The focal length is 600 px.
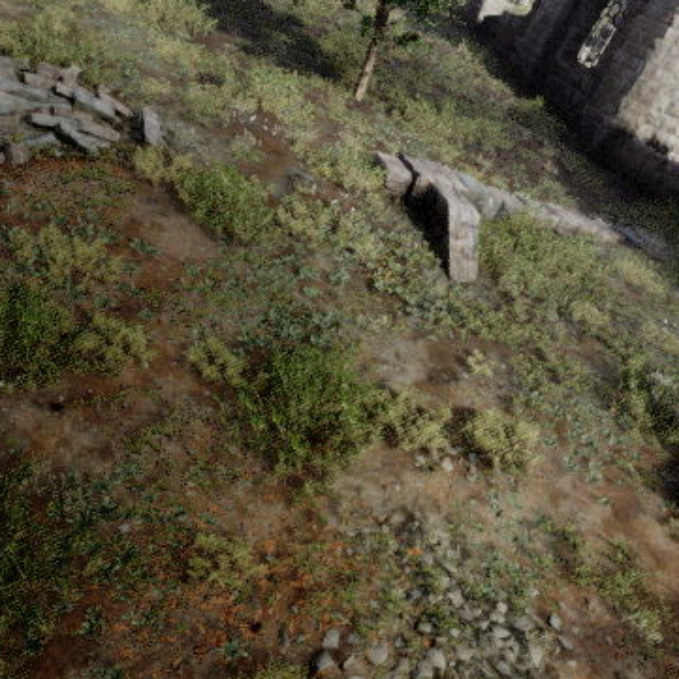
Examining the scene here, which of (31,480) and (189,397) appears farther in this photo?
(189,397)

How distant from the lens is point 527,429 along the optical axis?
8.51 m

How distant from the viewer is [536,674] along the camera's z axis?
226 inches

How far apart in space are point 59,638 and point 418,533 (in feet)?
12.7

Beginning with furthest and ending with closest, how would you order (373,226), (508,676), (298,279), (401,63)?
1. (401,63)
2. (373,226)
3. (298,279)
4. (508,676)

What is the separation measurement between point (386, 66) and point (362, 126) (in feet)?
18.1

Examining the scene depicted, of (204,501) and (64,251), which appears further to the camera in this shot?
(64,251)

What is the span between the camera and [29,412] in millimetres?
6311

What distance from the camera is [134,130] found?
1147cm

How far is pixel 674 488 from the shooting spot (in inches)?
335

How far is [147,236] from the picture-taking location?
9204mm

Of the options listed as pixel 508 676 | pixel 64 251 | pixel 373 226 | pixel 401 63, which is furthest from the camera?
pixel 401 63

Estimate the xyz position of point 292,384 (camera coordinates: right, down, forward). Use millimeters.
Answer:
(-584, 600, 7443)

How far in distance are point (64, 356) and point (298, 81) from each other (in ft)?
37.1

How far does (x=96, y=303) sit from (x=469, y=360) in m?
5.59

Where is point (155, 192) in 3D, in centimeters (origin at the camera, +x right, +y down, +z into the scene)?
(-298, -229, 1010)

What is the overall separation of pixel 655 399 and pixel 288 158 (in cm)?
802

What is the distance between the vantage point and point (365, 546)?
6.42 m

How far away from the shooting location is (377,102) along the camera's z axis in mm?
17070

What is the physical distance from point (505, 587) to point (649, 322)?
26.6 ft

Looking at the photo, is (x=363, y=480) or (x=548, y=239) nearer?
(x=363, y=480)

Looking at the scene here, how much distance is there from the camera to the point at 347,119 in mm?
15070

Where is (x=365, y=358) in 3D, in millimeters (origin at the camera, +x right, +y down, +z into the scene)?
(397, 339, 9171)
